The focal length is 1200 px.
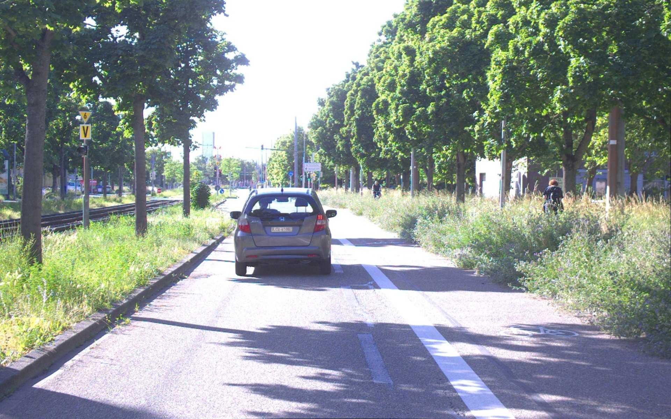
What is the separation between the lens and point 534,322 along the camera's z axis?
1365 centimetres

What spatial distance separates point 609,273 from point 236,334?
15.5 ft

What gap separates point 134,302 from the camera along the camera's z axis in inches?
586

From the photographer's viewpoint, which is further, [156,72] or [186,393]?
[156,72]

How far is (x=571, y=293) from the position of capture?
48.6 ft

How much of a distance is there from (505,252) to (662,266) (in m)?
7.70

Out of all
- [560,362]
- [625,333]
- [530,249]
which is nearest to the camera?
[560,362]

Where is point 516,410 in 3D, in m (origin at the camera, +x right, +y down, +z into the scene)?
(1.27, 1.41, 8.27)

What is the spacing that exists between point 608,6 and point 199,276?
36.2 ft

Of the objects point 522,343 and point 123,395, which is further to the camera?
point 522,343

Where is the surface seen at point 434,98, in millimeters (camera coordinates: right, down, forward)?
(4265, -4463, 50606)

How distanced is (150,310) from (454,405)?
7.19m

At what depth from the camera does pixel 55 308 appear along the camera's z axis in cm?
1231

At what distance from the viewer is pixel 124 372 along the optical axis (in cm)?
996

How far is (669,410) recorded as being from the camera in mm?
8303

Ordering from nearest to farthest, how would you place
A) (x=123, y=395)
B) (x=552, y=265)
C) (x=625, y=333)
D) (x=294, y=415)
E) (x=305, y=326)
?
(x=294, y=415)
(x=123, y=395)
(x=625, y=333)
(x=305, y=326)
(x=552, y=265)

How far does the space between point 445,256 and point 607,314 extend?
14.0 meters

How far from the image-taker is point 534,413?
8.16 m

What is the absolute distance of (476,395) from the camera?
8.94 meters

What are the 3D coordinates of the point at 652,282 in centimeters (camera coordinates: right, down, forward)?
(316, 76, 1185)

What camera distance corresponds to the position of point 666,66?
1037 inches

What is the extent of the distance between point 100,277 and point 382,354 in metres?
6.31

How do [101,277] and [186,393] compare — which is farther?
[101,277]
